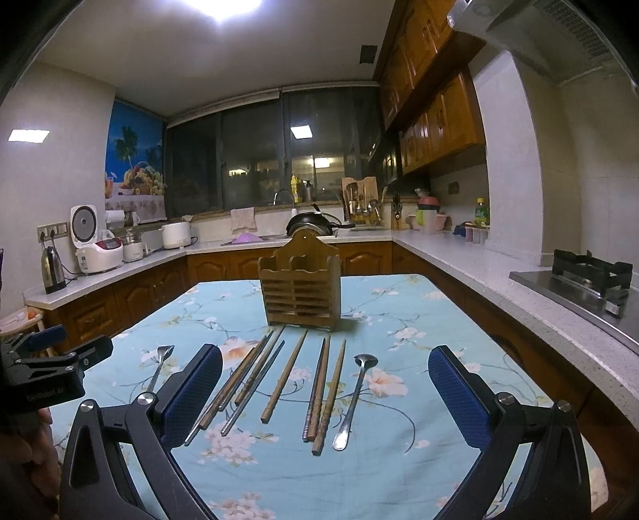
Comparing the spot at pixel column 194, row 462 with the spot at pixel column 181, row 426, the object at greater depth is the spot at pixel column 194, row 462.
Ranking the spot at pixel column 496, row 297 and the spot at pixel column 259, row 206 by depth, the farther comes out as the spot at pixel column 259, row 206.
Of the pair the spot at pixel column 336, row 198 and the spot at pixel column 301, row 253, the one farther out is the spot at pixel column 336, row 198.
The estimated depth of the spot at pixel column 118, row 252 from the camera is 1065 millimeters.
In the real scene, the spot at pixel column 496, row 297 and the spot at pixel column 181, row 426 are separated by 533 millimeters, point to point.
The distance separating the spot at pixel column 259, row 206 and the spot at pixel column 301, row 253 is roughly 1832 millimeters.
Going straight from the spot at pixel column 194, row 462 to the spot at pixel column 336, row 198 covers 2060 millimeters.
